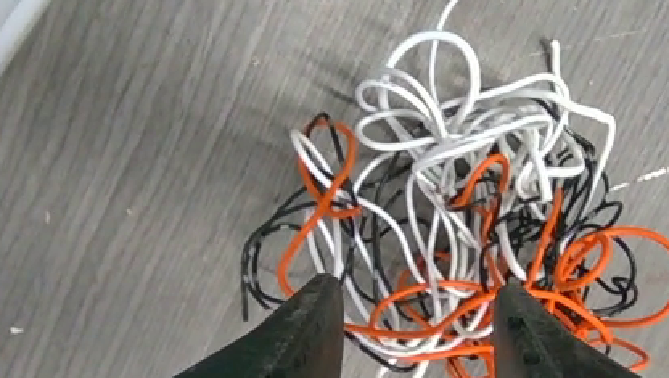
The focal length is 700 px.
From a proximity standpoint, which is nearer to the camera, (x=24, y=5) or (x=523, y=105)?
(x=24, y=5)

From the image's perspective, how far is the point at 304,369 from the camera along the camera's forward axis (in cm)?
10.1

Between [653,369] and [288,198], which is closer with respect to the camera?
[288,198]

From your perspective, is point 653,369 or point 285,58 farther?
point 653,369

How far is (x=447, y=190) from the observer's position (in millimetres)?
199

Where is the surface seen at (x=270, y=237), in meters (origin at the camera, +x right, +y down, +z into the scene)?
(-0.019, 0.016, 0.226)

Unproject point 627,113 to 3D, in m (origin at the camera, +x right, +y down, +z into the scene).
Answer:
(0.105, -0.027, 0.238)

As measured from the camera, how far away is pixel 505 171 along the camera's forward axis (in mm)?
191

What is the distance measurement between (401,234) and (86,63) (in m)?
0.101

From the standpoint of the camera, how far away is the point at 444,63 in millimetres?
222

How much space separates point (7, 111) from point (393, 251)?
0.117 meters

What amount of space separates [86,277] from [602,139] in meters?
0.176

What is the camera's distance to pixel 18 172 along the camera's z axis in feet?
0.683

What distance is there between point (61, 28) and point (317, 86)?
7.2 cm

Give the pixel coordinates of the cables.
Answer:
(470,224)

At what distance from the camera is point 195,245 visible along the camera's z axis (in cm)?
22.3

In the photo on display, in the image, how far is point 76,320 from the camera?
22.2 centimetres

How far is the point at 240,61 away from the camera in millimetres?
211
